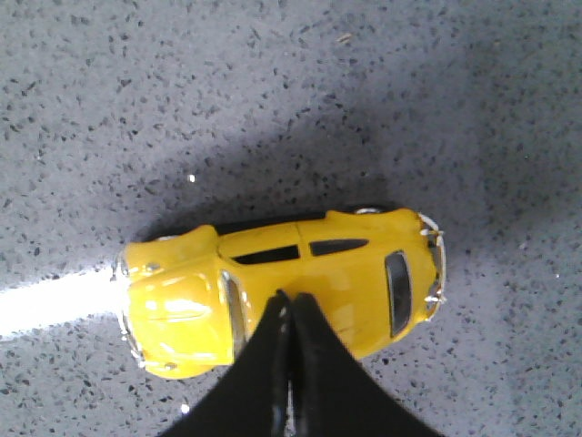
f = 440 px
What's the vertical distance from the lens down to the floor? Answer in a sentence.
The camera is at 16.2 centimeters.
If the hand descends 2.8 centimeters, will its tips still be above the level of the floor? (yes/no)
Yes.
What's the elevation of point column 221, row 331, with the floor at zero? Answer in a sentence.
It's 3.8 centimeters up.
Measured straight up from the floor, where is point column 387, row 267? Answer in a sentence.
Its height is 3.8 centimeters.
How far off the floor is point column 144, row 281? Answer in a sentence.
Its height is 3.1 centimeters.
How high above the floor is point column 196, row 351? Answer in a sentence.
Its height is 3.5 centimeters.
